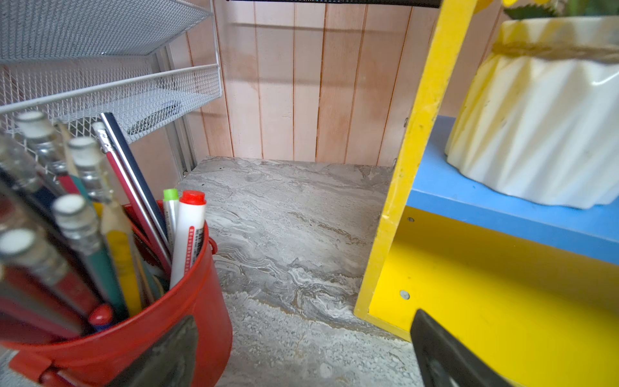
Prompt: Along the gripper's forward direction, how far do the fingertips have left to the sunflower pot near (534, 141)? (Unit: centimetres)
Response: Estimated 5.2 centimetres.

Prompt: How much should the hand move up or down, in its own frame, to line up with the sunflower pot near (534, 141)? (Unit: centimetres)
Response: Move 6.2 centimetres up.

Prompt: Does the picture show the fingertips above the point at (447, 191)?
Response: No.

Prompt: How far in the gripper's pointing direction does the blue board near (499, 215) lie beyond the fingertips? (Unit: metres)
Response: 0.038 metres more.

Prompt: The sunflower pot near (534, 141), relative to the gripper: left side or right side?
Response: Confirmed: right.

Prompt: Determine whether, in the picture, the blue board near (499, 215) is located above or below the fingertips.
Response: The blue board near (499, 215) appears above the fingertips in the picture.

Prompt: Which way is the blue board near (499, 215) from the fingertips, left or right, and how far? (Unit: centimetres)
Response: That's 10.6 centimetres to the right.

